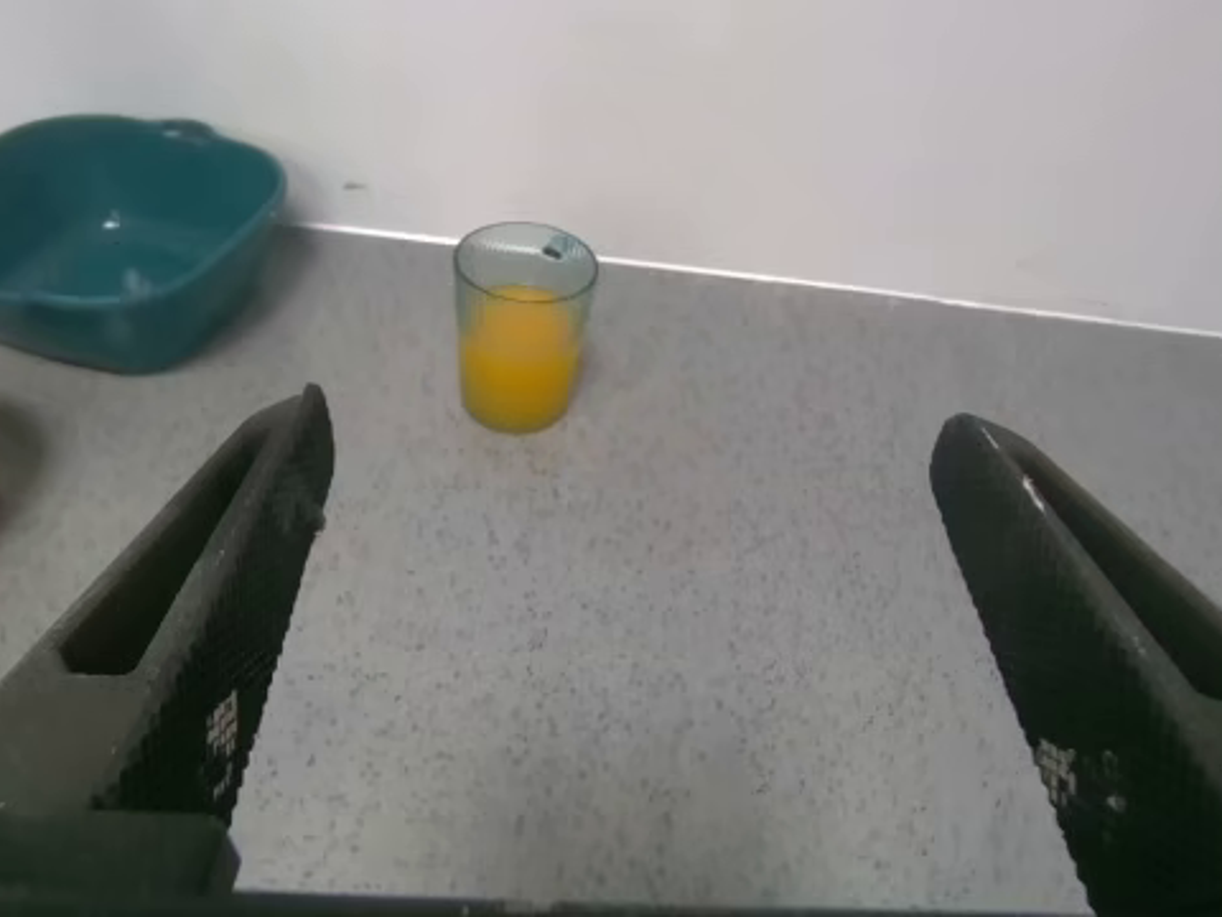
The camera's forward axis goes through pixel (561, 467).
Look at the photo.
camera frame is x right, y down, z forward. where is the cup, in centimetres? (-2.3, -12.7, 52.7)
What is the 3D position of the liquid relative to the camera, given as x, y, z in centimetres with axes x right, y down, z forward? (-2.4, -7.6, 47.4)
